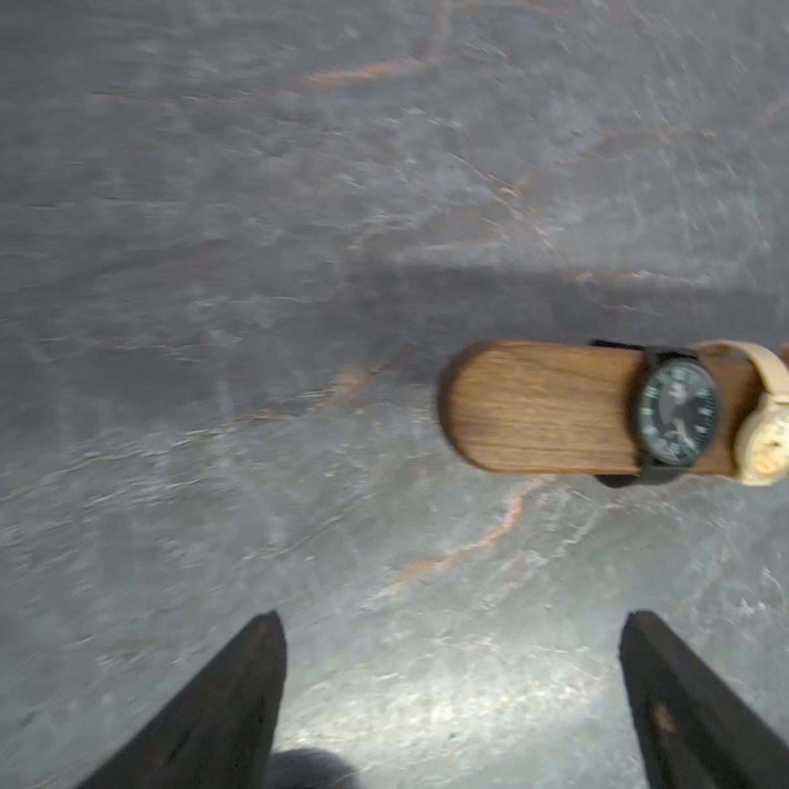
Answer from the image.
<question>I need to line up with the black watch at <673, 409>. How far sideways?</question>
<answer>9.1 centimeters to the right</answer>
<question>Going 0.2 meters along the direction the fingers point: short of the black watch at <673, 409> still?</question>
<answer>No</answer>
